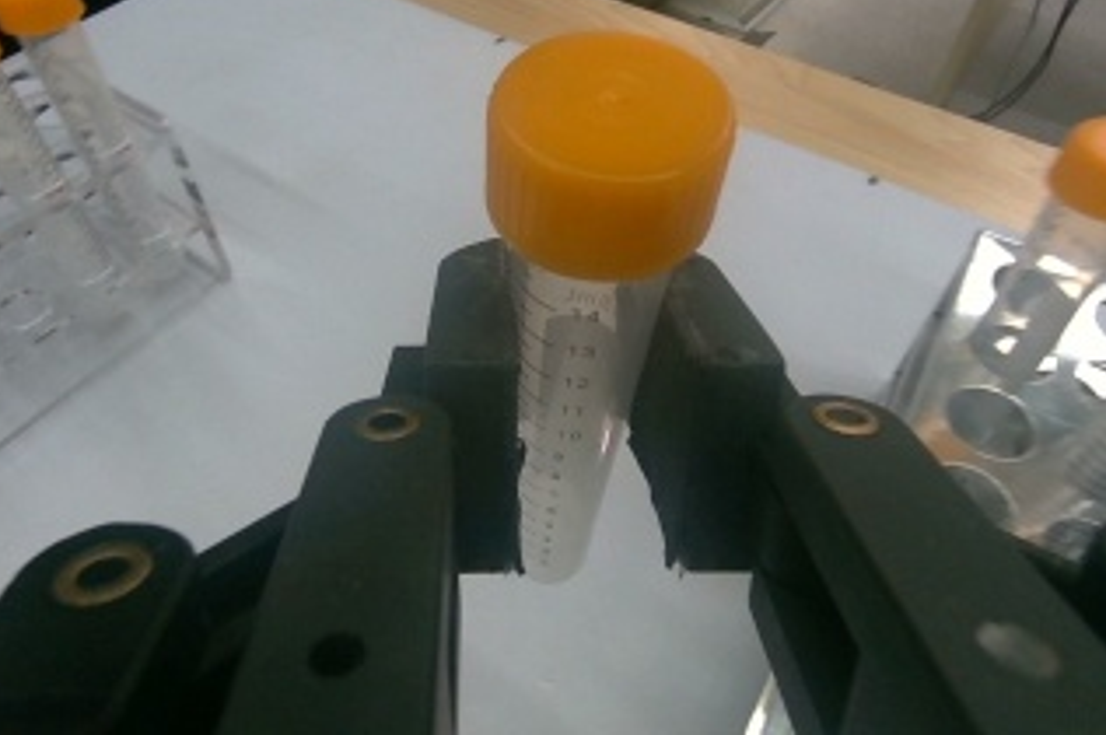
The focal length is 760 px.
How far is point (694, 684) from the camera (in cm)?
20.0
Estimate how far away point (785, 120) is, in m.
0.390
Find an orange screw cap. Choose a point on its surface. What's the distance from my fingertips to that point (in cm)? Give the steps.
Where the fingertips would meet: at (577, 359), depth ~ 11.2 cm
Orange screw cap: at (607, 106), depth ~ 5.9 cm
Forward = object depth - fingertip depth = 5.9 - 11.2 = -5.3 cm
Right of the fingertips ~ -0.2 cm
Down from the fingertips ~ -2.3 cm
Distance = sqrt(forward**2 + right**2 + down**2) = sqrt((-5.3)**2 + (-0.2)**2 + (-2.3)**2) = 5.8 cm
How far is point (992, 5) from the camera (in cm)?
131.4
